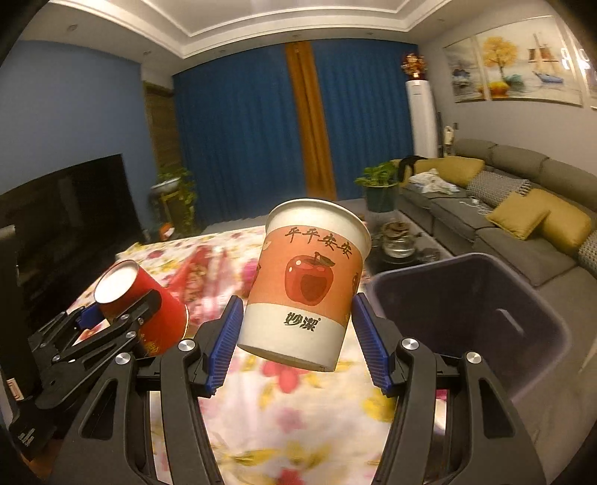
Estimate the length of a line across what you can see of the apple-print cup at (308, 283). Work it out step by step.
Physical span ≈ 4.7 cm
Edges: (256, 268), (352, 296)
Span in the image = sqrt((352 - 256)^2 + (296 - 268)^2) = 100 px
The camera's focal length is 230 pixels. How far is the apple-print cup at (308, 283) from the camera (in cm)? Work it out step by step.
Distance from the camera = focal length * physical span / span in the image = 230 * 4.7 / 100 = 10.8 cm
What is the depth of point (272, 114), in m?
2.651
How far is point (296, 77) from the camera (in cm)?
244.6
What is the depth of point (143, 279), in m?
0.148
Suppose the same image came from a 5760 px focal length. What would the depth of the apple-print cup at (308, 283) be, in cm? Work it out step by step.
Distance from the camera = focal length * physical span / span in the image = 5760 * 4.7 / 100 = 270.7 cm
